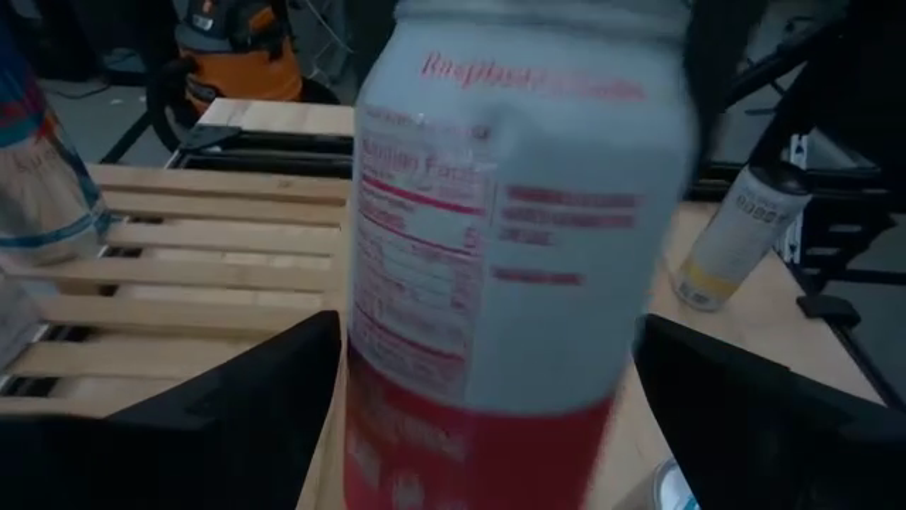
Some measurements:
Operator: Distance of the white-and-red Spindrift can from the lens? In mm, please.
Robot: ~70 millimetres.
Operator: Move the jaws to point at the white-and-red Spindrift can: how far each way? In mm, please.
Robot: Right 1 millimetre, up 50 millimetres.
